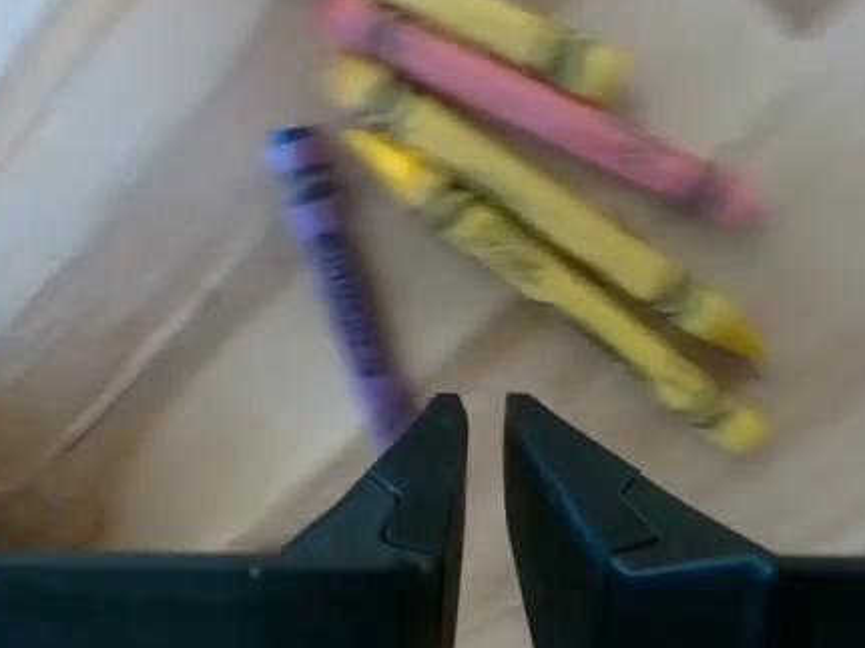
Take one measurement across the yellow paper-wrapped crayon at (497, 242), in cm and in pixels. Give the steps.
Real size ~ 9.7 cm
Edge pixels: (353, 131), (760, 444)
Apparent size = sqrt((760 - 353)**2 + (444 - 131)**2) = 513 px
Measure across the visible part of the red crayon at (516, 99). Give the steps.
Real size ~ 8.4 cm
Edge pixels: (324, 8), (757, 214)
Apparent size = sqrt((757 - 324)**2 + (214 - 8)**2) = 480 px
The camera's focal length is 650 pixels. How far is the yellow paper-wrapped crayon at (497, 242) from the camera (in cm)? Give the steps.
Distance = focal length * real size / apparent size = 650 * 9.7 / 513 = 12.3 cm
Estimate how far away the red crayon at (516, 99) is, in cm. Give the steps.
Distance = focal length * real size / apparent size = 650 * 8.4 / 480 = 11.4 cm
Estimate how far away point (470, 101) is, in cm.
11.1
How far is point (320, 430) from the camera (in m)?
0.137
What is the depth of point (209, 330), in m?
0.134
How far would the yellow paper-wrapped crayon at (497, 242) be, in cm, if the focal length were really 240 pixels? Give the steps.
Distance = focal length * real size / apparent size = 240 * 9.7 / 513 = 4.5 cm
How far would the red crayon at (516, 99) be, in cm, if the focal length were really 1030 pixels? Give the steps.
Distance = focal length * real size / apparent size = 1030 * 8.4 / 480 = 18.0 cm
